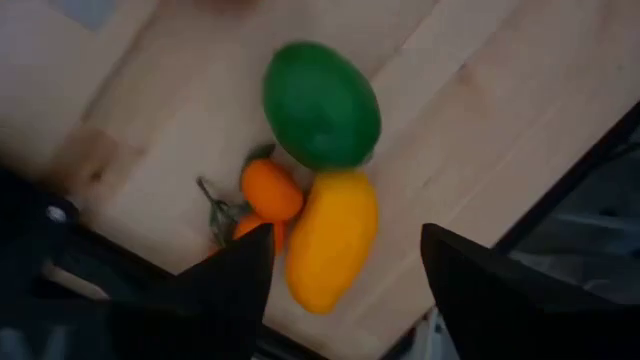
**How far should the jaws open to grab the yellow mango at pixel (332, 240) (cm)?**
5.8 cm wide.

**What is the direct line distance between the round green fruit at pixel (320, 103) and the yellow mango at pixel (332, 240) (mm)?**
I get 95 mm.

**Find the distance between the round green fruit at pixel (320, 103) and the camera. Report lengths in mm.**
Depth: 188 mm.

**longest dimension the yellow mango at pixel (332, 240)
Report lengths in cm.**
close to 11.3 cm

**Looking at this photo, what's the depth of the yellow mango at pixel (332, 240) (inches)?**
It's roughly 8.9 in from the lens.

